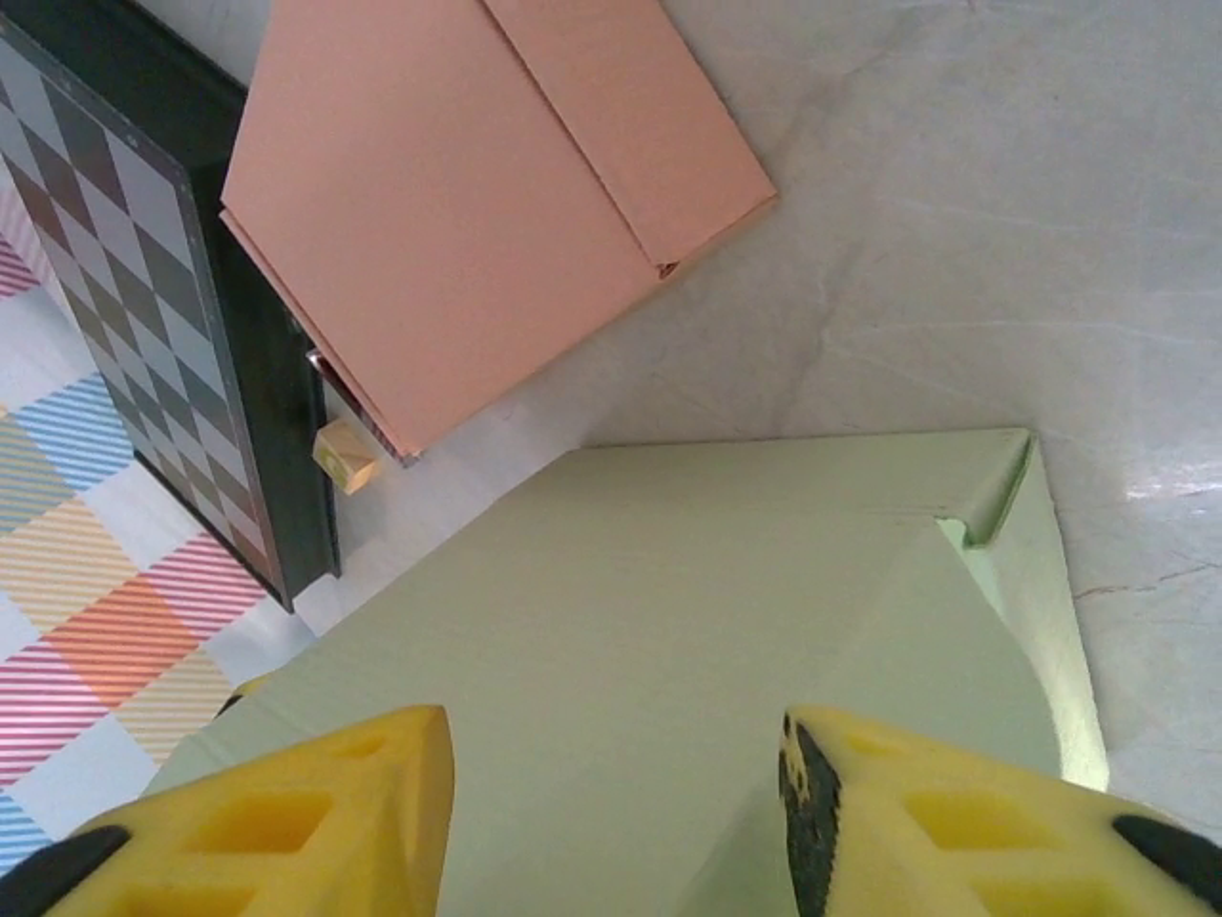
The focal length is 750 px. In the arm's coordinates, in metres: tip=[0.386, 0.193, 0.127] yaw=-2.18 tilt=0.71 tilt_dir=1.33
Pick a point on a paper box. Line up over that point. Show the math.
Paper box: at (617, 635)
Where the gripper would land: (941, 356)
Error right in the picture ≈ -0.026 m
Error up in the picture ≈ -0.036 m
Picture right, in the arm's axes = (cos(yaw), sin(yaw)) = (cos(-2.18), sin(-2.18)) = (-0.572, -0.820)
Picture up, in the arm's axes = (-sin(yaw), cos(yaw)) = (0.820, -0.572)
Move = error right × picture right + error up × picture up = -0.026 × (-0.572, -0.820) + (-0.036) × (0.820, -0.572) = (-0.015, 0.042) m
New position = tip + move = (0.386, 0.193) + (-0.015, 0.042) = (0.371, 0.235) m
Distance to move = √((-0.015)² + 0.042²) = 0.045 m
Lined up already (within 0.02 m)? 0.045 ≥ 0.02, so no
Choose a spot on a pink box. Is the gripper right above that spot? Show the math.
Pink box: at (468, 180)
Where the gripper would land: (941, 356)
Error right in the picture ≈ -0.094 m
Error up in the picture ≈ 0.031 m
Picture right, in the arm's axes = (cos(yaw), sin(yaw)) = (cos(-2.18), sin(-2.18)) = (-0.572, -0.820)
Picture up, in the arm's axes = (-sin(yaw), cos(yaw)) = (0.820, -0.572)
Move = error right × picture right + error up × picture up = -0.094 × (-0.572, -0.820) + 0.031 × (0.820, -0.572) = (0.079, 0.059) m
New position = tip + move = (0.386, 0.193) + (0.079, 0.059) = (0.465, 0.252) m
Distance to move = √(0.079² + 0.059²) = 0.099 m
Lined up (within 0.02 m)? 0.099 ≥ 0.02, so no
